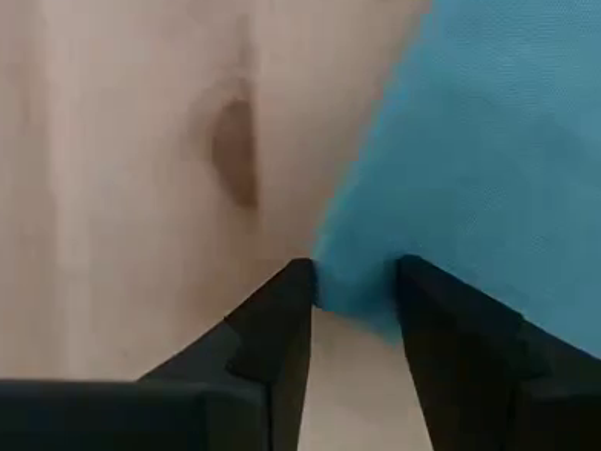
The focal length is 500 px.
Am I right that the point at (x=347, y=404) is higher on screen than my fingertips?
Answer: No.
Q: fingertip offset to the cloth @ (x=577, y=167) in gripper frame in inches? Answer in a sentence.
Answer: For the jaws to reach the cloth @ (x=577, y=167), they need to travel 2.0 inches to the right, 0.9 inches up and 0.5 inches forward.
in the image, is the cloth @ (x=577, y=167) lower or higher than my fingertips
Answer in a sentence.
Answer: The cloth @ (x=577, y=167) is higher in the image.
